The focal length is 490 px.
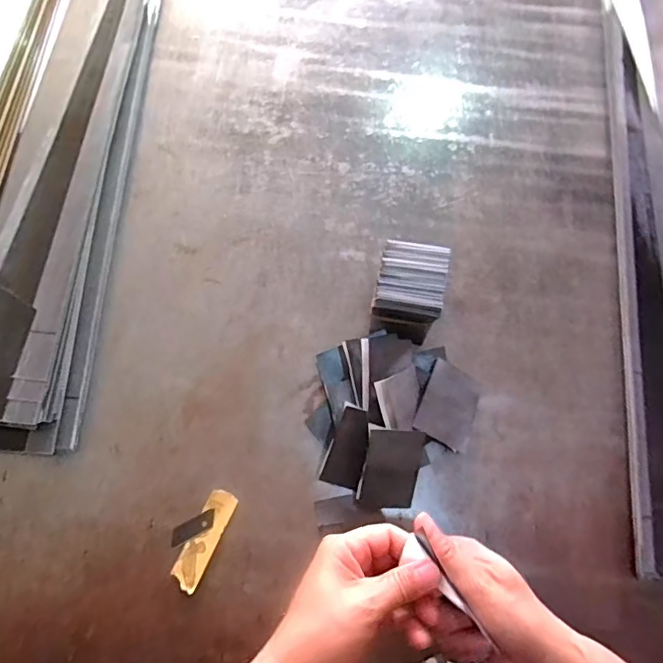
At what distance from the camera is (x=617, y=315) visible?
0.571 m

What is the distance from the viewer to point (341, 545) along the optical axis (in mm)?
325

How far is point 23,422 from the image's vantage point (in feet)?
1.570

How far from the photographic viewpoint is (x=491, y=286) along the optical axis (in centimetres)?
58.2

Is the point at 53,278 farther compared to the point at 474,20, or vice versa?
the point at 474,20

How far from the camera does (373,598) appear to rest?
301 mm

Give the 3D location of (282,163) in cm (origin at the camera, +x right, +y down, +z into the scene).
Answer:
(-6.2, -21.4, 62.6)

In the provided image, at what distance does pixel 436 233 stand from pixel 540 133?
8.47 inches

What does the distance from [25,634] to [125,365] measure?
0.845 feet

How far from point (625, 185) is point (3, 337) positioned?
743 millimetres

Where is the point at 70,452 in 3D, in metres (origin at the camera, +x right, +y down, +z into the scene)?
(-0.263, 0.122, 0.494)

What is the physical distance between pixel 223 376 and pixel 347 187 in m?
0.281

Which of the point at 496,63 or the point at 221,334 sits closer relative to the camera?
the point at 221,334

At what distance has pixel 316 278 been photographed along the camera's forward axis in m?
0.574

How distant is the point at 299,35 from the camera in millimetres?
688

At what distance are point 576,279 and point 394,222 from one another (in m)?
0.227

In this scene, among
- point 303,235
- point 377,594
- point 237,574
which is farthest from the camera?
point 303,235

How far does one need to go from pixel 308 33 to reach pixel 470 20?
237 millimetres

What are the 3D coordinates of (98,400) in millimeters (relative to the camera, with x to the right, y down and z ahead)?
(-243, 72, 512)

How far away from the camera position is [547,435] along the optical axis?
0.529 metres

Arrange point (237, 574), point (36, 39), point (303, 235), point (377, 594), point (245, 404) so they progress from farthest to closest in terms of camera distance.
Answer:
point (36, 39) > point (303, 235) > point (245, 404) > point (237, 574) > point (377, 594)

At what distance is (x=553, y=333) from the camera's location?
1.862 ft

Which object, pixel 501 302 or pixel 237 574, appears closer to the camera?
pixel 237 574
